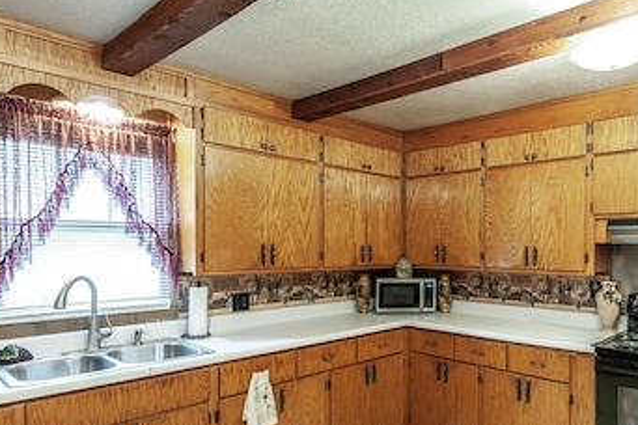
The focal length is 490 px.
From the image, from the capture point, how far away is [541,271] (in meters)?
3.17

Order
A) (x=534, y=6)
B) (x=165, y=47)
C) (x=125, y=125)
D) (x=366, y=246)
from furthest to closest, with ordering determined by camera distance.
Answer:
(x=366, y=246)
(x=125, y=125)
(x=165, y=47)
(x=534, y=6)

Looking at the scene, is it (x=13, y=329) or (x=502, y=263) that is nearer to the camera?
(x=13, y=329)

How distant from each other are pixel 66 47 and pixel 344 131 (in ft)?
5.95

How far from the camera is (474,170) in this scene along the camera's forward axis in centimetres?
368

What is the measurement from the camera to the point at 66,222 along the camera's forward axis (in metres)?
3.03

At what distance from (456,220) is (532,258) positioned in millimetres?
735

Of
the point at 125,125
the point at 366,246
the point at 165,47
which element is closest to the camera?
the point at 165,47

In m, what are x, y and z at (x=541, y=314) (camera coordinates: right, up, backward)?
(1.70, -0.77, -3.41)

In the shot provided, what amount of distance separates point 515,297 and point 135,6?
304 centimetres

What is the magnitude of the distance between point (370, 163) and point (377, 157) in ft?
0.36

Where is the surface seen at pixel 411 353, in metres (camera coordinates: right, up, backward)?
(0.73, -1.09, -3.63)

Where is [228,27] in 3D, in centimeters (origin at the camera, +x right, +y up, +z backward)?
(-38, 85, -251)

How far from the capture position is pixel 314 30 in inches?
96.8

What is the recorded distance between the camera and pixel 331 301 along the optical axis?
13.3 ft

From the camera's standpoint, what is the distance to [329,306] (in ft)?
13.3

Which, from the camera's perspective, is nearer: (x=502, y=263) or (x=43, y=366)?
(x=43, y=366)

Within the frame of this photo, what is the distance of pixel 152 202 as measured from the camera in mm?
3295

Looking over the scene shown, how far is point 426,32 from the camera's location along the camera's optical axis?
237cm

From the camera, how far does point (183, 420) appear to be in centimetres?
258

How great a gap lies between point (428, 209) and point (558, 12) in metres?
2.19

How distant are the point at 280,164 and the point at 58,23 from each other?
4.55ft
